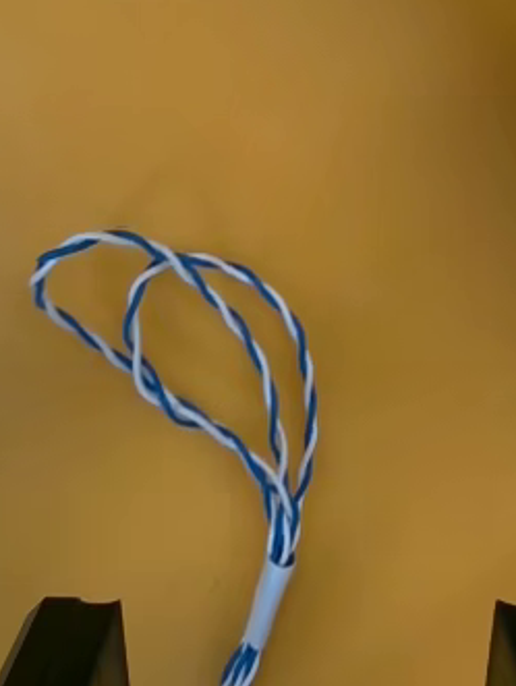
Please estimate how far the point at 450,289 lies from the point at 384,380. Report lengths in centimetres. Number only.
2.0
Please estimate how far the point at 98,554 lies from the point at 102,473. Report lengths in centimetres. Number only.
1.6
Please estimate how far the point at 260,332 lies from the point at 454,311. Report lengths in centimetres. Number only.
3.4
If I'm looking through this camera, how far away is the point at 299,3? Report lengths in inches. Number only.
4.8
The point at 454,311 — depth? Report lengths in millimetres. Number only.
142
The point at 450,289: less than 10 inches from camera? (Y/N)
Y
